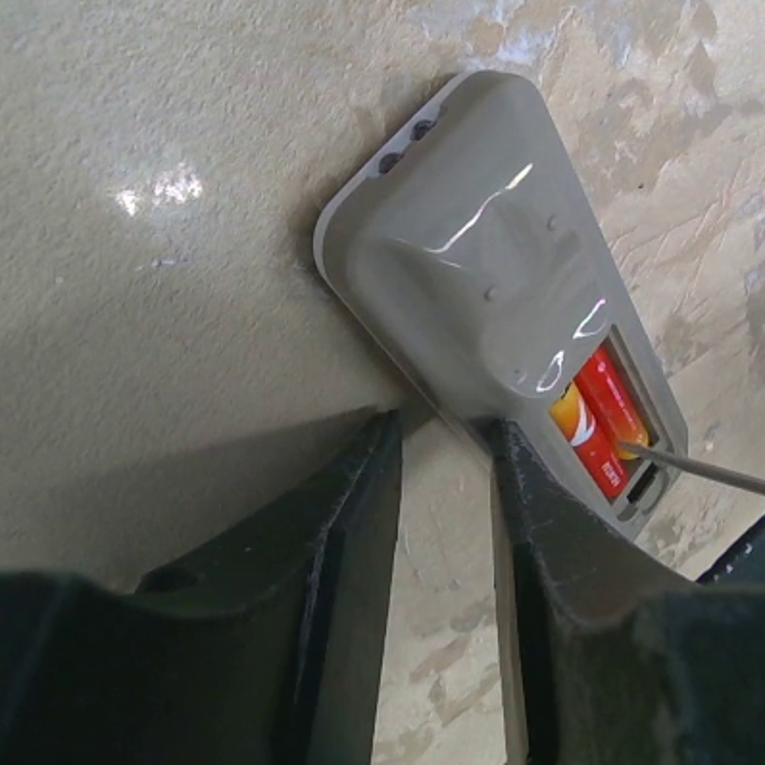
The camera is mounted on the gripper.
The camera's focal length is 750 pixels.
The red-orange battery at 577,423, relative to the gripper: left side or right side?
right
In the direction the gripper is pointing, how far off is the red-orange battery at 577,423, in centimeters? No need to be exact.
approx. 1 centimetre
